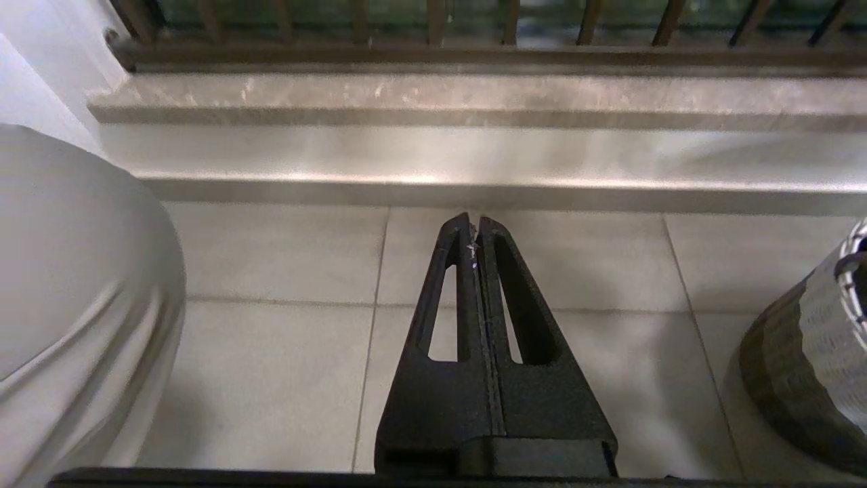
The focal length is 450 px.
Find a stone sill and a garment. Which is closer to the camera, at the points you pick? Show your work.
Stone sill: pixel (266, 99), depth ~ 76.7 cm
Garment: pixel (91, 276), depth ~ 17.7 cm
Comparison: 17.7 < 76.7
Answer: garment
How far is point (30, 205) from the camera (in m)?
0.17
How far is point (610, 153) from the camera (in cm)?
84.3
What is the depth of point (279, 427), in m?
0.72
